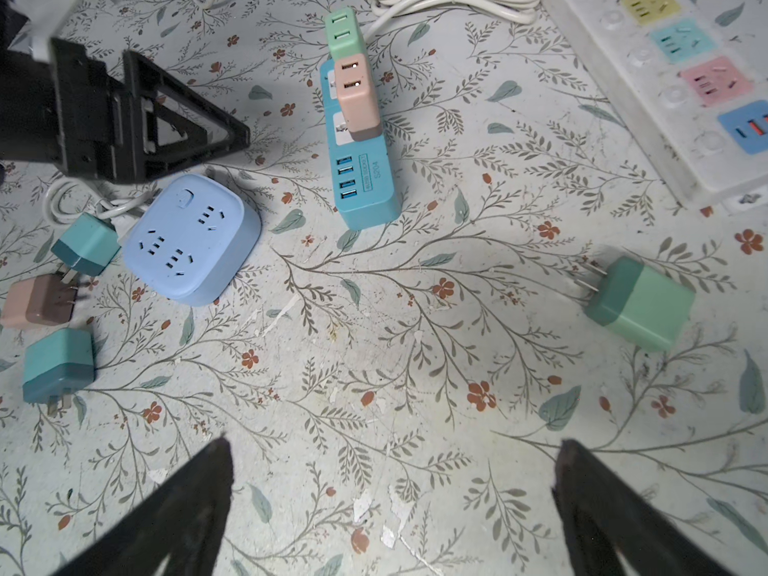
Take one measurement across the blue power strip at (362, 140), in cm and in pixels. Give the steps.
Physical size ≈ 4.8 cm
Endpoints: (328, 149), (383, 135)
Size in the image = sqrt((383 - 328)^2 + (149 - 135)^2) = 57 px
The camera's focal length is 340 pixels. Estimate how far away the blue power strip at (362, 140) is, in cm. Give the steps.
Depth = focal length * physical size / size in the image = 340 * 4.8 / 57 = 28.6 cm
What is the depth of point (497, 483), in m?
0.216
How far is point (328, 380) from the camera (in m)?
0.258
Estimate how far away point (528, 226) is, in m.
0.268
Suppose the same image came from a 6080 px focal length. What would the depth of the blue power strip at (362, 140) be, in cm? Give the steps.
Depth = focal length * physical size / size in the image = 6080 * 4.8 / 57 = 512.0 cm
